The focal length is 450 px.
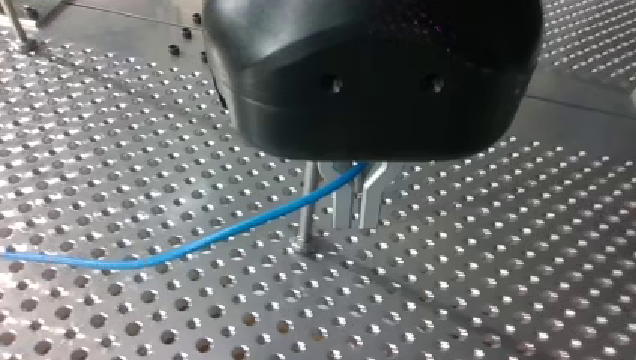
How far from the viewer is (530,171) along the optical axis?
362 millimetres

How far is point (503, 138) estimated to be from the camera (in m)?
0.385

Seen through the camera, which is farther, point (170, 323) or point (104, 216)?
point (104, 216)

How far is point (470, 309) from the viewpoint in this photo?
0.275 metres

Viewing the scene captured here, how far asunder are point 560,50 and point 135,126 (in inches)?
17.18

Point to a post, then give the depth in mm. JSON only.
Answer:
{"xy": [306, 227], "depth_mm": 277}

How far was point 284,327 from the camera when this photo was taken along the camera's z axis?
0.260 meters

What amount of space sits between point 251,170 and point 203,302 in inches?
4.13

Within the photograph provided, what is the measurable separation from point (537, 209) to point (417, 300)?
0.128m

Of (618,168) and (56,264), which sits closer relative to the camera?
(56,264)

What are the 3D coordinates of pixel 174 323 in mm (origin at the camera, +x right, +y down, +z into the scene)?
(-81, 71, 251)

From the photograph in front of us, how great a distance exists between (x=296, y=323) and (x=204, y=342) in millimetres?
51

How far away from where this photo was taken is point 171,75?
39.5 centimetres

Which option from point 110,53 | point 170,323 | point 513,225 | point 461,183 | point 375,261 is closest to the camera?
point 170,323

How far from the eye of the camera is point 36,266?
26.5 centimetres

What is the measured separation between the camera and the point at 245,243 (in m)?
0.289

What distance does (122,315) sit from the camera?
251 millimetres

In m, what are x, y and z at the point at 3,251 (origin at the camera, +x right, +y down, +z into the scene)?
(-0.189, 0.034, 0.270)
